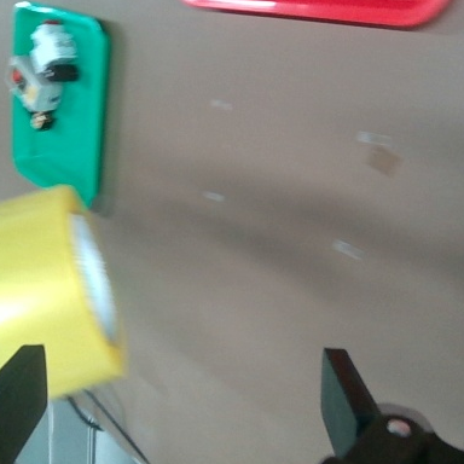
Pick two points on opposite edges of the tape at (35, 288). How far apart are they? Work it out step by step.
True size ≈ 14.1 cm
Edge pixels: (7, 200), (63, 394)
Size in the image = √((63 − 7)² + (394 − 200)²) = 202 px
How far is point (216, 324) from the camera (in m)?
0.702
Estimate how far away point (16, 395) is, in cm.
12.7
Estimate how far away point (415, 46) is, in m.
0.448
